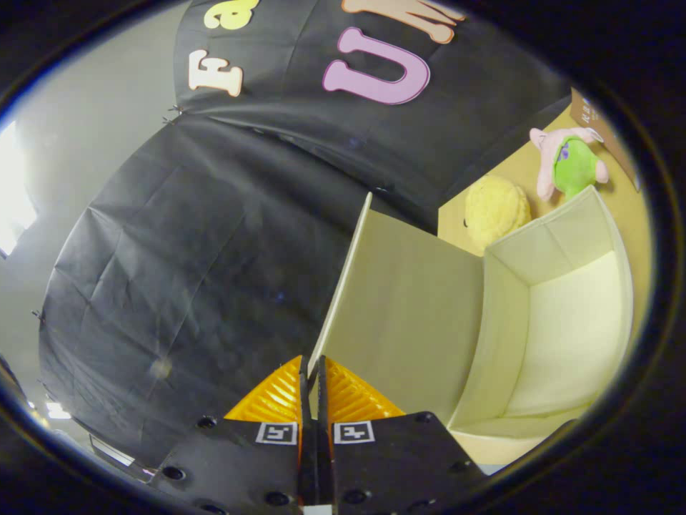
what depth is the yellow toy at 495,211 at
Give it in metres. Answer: About 0.396 m.
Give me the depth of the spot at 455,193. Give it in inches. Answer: The depth is 31.0 in.
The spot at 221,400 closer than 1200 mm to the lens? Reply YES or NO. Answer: YES
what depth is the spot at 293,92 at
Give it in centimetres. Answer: It's 63.4 cm away.
